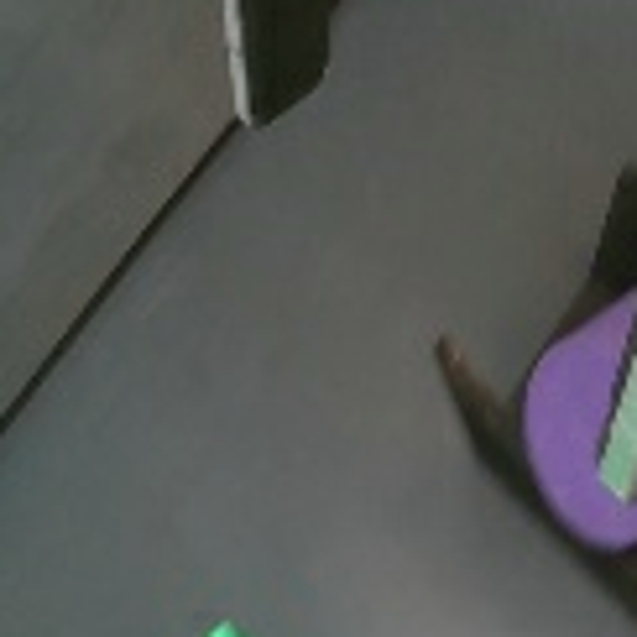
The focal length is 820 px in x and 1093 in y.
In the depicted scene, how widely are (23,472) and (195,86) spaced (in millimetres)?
179

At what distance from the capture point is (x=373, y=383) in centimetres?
37.6

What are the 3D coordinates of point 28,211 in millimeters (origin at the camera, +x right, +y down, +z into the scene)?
(-149, -41, 442)

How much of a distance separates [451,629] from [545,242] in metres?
0.14

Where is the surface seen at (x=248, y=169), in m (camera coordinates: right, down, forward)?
(-0.037, -0.060, 0.455)

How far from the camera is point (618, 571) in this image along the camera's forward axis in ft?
0.86

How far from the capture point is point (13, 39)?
43.5 centimetres

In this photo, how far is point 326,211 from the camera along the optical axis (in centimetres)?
42.4

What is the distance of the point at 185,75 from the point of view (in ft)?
1.50

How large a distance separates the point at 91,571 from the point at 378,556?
0.473 ft

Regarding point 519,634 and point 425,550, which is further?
point 425,550

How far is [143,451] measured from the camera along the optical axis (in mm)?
410

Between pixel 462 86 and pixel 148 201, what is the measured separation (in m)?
0.17

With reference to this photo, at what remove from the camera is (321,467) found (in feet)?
1.21

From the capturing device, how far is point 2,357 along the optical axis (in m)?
0.44

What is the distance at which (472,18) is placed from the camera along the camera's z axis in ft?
1.43

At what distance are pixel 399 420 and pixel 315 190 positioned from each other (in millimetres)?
114

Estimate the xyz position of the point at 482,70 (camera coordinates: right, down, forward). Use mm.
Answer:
(85, -95, 422)

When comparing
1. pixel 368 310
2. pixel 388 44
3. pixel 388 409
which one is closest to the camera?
pixel 388 409

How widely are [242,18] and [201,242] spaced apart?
1.000 ft

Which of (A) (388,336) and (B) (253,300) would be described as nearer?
(A) (388,336)

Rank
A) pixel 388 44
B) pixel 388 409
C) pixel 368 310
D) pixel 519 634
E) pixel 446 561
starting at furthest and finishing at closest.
1. pixel 388 44
2. pixel 368 310
3. pixel 388 409
4. pixel 446 561
5. pixel 519 634

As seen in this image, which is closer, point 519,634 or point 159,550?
point 519,634
